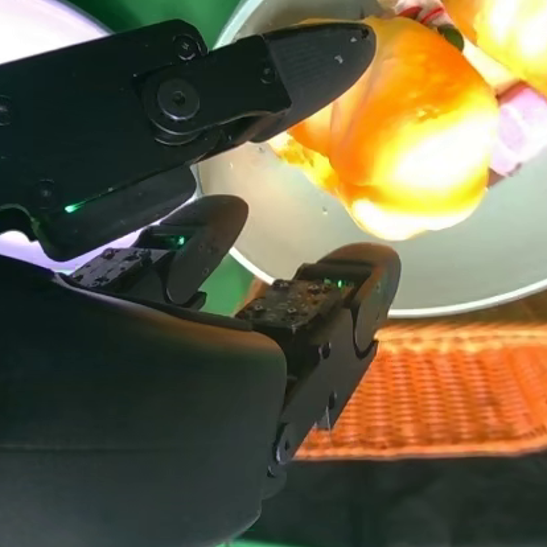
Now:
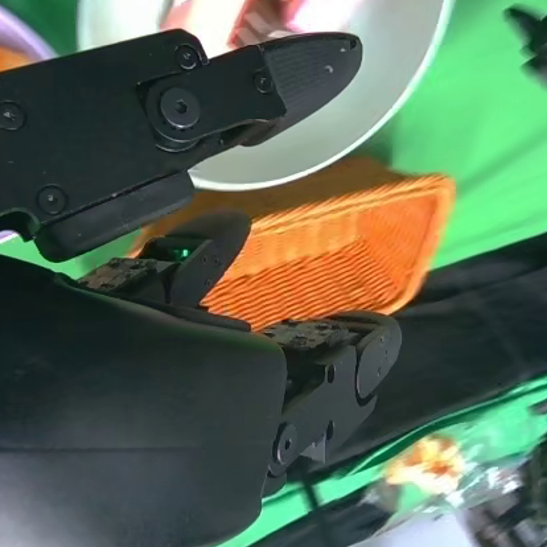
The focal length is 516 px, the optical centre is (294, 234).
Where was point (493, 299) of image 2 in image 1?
out of view
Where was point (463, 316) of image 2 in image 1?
out of view
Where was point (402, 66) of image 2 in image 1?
out of view
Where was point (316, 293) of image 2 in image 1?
[436, 397]
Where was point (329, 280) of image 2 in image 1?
[456, 386]
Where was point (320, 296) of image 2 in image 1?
[440, 402]
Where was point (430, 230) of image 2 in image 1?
out of view
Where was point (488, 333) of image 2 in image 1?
out of view
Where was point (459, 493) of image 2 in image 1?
out of view
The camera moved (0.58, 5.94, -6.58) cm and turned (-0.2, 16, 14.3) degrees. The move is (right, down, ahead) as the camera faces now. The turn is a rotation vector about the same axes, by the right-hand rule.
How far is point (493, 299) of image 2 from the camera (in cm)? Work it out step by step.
In image 1: out of view, so can't triangulate
Depth by eye ≈ 106.4 cm
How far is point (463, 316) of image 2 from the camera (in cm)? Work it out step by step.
In image 1: out of view, so can't triangulate
Depth by eye ≈ 103.9 cm
